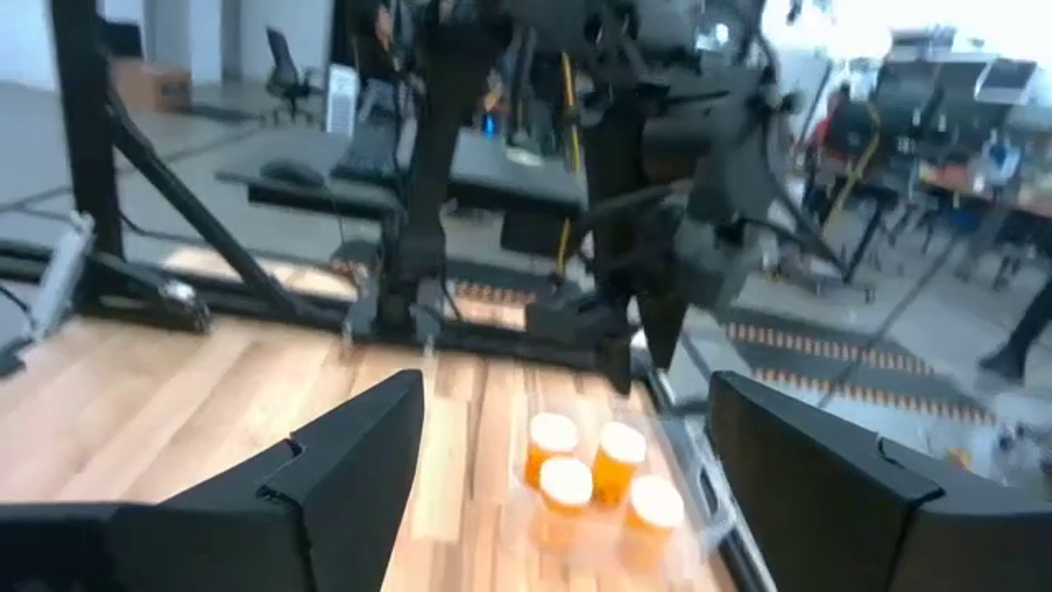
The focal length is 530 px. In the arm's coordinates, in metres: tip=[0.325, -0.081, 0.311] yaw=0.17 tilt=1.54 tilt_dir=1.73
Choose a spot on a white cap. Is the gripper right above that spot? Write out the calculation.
White cap: pixel (564, 471)
Going straight down, the gripper lands: below the image
Gap right in the image ≈ 0.084 m
Gap up in the image ≈ 0.279 m
Image right, in the arm's axes = (cos(yaw), sin(yaw)) = (cos(0.17), sin(0.17)) = (0.986, 0.169)
Image up, in the arm's axes = (-sin(yaw), cos(yaw)) = (-0.169, 0.986)
Move = gap right × image right + gap up × image up = 0.084 × (0.986, 0.169) + 0.279 × (-0.169, 0.986) = (0.036, 0.289) m
New position = tip + move = (0.325, -0.081) + (0.036, 0.289) = (0.361, 0.208) m
Length of the move = √(0.036² + 0.289²) = 0.291 m
Lined up (within 0.02 m)? 0.291 ≥ 0.02, so no
